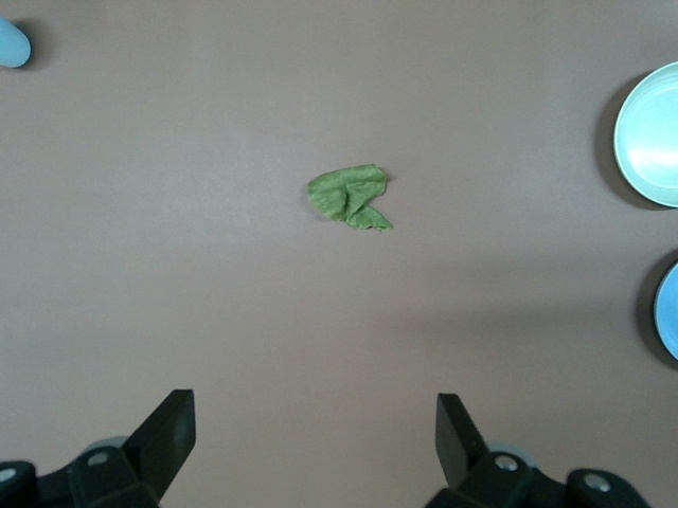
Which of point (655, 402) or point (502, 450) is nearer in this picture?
point (502, 450)

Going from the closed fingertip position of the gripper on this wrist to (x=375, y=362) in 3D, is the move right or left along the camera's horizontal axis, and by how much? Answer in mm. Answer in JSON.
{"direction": "right", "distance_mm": 62}

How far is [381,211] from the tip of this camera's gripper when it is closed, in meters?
0.476

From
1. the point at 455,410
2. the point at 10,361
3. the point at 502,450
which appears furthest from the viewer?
the point at 10,361

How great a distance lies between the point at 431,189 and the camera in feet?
1.999

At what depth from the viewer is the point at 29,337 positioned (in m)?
0.663

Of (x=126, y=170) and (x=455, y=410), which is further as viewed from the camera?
(x=126, y=170)

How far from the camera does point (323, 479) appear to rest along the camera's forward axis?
2.144 ft

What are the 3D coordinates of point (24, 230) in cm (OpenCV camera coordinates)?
(-50.7, -4.5, 65.0)

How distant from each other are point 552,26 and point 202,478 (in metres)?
0.875

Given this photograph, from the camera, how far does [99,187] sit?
638 millimetres

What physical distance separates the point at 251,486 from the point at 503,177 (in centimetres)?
62.6

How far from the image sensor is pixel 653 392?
0.613m

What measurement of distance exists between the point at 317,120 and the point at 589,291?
480mm

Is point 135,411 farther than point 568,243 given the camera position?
Yes

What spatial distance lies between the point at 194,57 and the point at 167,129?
0.115 meters

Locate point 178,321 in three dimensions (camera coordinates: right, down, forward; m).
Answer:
(-0.259, 0.099, 0.647)

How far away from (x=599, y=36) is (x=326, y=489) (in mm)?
794

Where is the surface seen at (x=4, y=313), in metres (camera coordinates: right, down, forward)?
(-0.549, 0.090, 0.662)

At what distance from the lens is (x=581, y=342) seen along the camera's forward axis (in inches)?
24.17

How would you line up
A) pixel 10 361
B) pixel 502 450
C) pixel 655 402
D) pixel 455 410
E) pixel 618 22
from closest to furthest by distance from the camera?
pixel 502 450
pixel 455 410
pixel 618 22
pixel 655 402
pixel 10 361

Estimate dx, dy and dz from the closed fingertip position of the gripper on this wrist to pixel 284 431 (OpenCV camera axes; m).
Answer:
(-0.082, 0.213, 0.487)

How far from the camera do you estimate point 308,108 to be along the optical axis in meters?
0.610

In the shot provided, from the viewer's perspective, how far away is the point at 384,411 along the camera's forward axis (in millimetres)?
639

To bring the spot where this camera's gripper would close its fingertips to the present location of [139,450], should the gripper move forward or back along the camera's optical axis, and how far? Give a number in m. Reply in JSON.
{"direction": "back", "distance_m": 0.051}

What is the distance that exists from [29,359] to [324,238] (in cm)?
52.5

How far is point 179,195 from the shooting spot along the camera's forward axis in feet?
2.071
